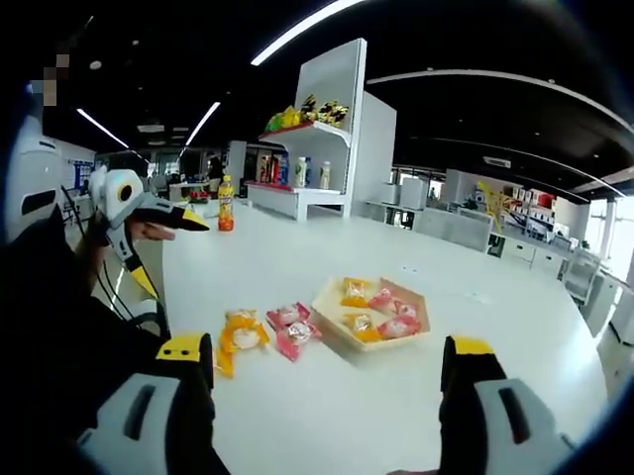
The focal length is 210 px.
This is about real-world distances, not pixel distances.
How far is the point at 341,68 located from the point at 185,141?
6.67 metres

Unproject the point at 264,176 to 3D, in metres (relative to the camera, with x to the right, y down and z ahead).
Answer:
(-0.471, -0.471, 1.490)

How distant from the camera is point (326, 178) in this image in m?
1.24

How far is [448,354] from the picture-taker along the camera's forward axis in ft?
0.27

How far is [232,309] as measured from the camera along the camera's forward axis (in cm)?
32.5

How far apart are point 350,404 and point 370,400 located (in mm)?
25

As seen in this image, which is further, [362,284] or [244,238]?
[244,238]

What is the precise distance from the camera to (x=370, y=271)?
1.793 ft

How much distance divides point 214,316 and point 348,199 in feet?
3.61

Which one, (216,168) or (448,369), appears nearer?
(448,369)

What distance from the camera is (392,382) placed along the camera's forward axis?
21.0 cm

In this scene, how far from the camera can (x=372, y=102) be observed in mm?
2764

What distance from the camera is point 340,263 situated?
583 mm

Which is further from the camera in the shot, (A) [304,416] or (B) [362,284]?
(B) [362,284]

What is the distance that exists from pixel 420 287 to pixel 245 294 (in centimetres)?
40.6

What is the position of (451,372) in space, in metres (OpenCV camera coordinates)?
(0.057, 0.061, 0.068)

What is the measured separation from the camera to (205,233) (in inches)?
28.54

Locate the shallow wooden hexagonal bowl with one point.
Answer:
[331,317]

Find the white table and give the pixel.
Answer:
(297, 417)
